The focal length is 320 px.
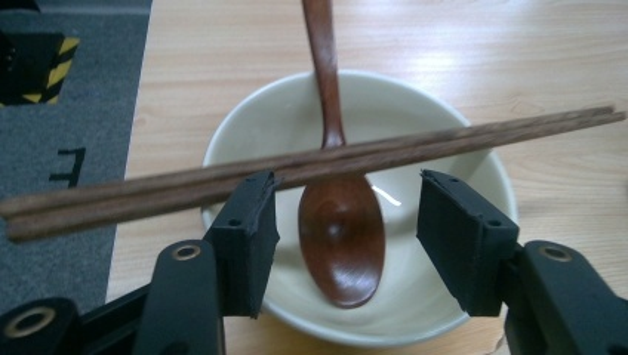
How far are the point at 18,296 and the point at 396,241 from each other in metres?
0.881

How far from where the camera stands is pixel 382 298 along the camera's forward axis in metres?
0.157

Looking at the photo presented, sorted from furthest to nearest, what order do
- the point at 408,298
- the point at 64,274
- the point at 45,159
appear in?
the point at 45,159, the point at 64,274, the point at 408,298

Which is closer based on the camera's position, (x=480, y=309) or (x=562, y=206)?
(x=480, y=309)

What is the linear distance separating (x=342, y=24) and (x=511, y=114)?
16.9cm

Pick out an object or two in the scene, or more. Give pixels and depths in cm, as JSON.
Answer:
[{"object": "bowl", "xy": [461, 157], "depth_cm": 14.9}, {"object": "spoon", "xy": [341, 238], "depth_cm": 15.0}]

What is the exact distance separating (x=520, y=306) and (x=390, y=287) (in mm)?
99

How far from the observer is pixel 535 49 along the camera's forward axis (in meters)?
0.314

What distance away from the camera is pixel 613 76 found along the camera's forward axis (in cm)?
30.3

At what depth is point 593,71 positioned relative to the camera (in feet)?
0.995

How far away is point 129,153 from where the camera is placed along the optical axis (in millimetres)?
200

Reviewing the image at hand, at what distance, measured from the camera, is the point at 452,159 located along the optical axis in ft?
0.505

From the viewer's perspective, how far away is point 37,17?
3.881 ft

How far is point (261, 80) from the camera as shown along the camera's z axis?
0.815 feet

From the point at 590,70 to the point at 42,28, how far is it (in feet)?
5.139

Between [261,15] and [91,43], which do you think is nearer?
[261,15]

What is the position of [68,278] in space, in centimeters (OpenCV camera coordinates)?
(-55.3, 22.9, 71.6)

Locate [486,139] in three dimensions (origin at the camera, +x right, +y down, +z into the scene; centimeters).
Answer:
(7.3, -1.6, 13.7)
